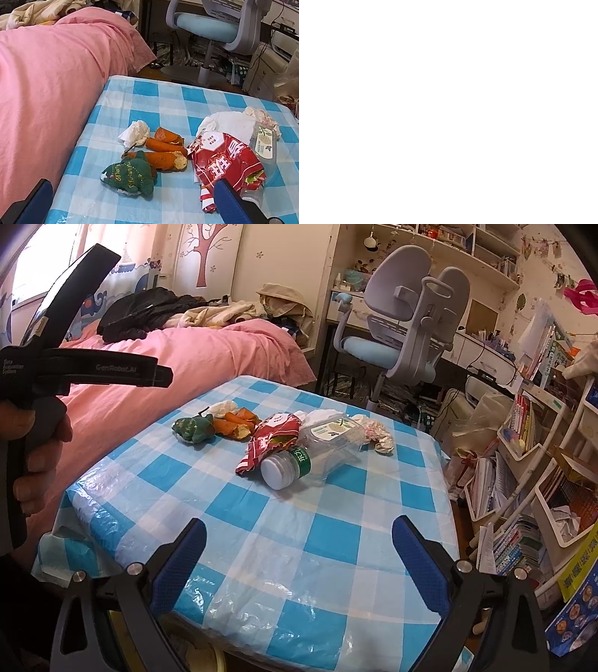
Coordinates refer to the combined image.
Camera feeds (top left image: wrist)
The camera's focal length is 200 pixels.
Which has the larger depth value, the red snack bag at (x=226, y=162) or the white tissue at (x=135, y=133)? The white tissue.
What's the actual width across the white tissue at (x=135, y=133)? 3.7 centimetres.
